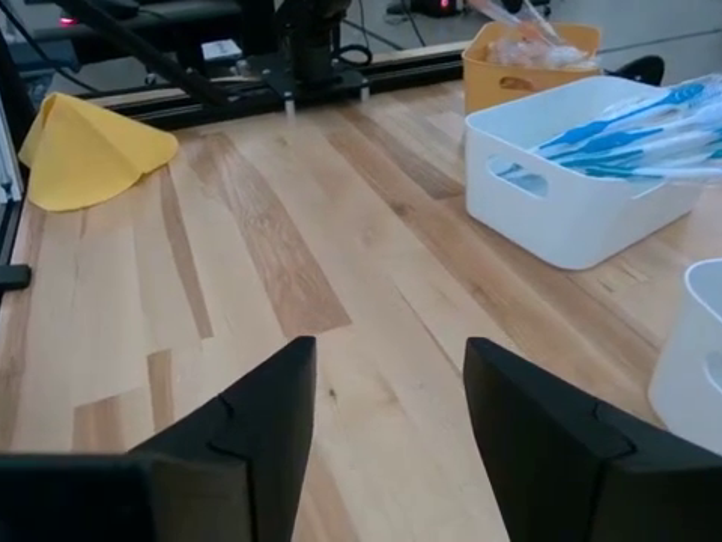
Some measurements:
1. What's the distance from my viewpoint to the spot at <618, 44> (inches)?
160.4
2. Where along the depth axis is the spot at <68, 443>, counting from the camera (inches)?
10.3
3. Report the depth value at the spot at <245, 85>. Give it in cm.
66.6
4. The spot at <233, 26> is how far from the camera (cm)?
93.8
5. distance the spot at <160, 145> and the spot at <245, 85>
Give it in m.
0.190
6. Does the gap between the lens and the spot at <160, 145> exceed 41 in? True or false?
False
